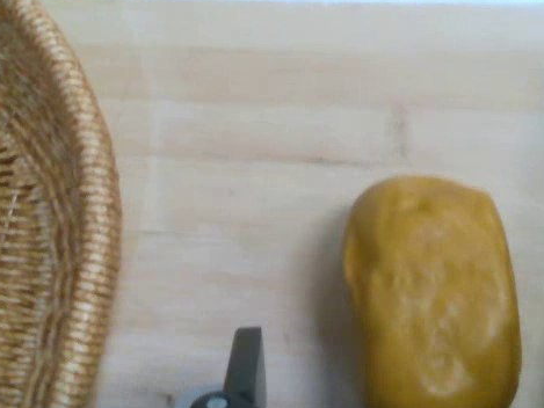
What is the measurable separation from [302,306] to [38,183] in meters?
0.115

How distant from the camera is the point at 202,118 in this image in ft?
0.961

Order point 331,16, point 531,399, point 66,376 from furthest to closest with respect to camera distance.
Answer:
point 331,16 → point 531,399 → point 66,376

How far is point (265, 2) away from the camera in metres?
0.307

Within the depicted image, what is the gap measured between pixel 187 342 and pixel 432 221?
10.5cm

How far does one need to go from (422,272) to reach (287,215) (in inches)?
2.96

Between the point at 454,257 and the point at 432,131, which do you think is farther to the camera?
the point at 432,131

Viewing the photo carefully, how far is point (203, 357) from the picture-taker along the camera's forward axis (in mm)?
264

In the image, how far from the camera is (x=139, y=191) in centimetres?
28.5

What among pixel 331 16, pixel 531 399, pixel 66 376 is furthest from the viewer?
pixel 331 16

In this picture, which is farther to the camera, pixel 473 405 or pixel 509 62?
pixel 509 62

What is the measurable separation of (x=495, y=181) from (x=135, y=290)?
0.147 metres

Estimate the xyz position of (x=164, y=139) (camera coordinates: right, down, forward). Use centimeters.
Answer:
(-4.4, -2.7, 29.2)

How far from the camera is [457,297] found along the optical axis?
0.213 m

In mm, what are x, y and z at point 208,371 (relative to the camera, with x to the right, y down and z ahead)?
(-24, 63, 263)

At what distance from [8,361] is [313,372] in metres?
0.114

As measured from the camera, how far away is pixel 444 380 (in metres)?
0.205

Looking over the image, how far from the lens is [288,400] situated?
0.844 ft

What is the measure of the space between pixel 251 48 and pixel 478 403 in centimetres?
17.2

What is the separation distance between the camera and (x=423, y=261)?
218 millimetres

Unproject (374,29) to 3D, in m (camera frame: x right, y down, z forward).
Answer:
(0.043, -0.073, 0.297)

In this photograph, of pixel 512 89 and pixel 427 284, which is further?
pixel 512 89

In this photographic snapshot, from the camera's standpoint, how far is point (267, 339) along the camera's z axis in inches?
10.39
